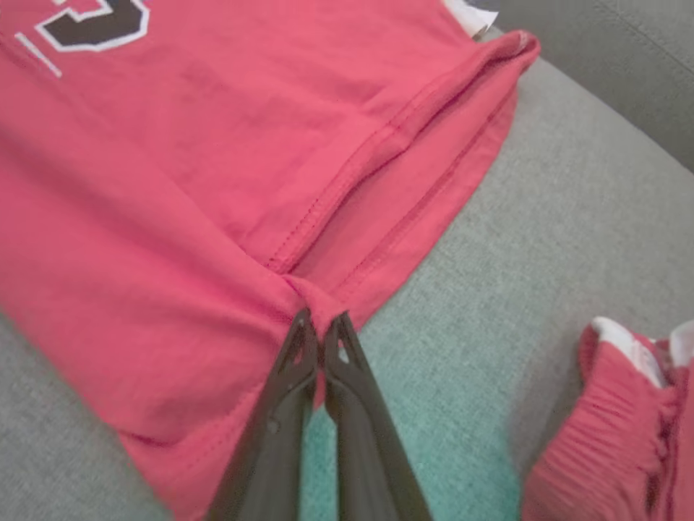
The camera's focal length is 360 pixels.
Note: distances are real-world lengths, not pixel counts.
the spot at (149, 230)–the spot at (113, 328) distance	1.2 inches
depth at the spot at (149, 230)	4.2 inches
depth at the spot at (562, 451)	3.9 inches
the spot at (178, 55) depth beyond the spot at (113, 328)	1.8 inches
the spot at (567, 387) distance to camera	5.4 inches
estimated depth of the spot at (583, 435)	3.9 inches
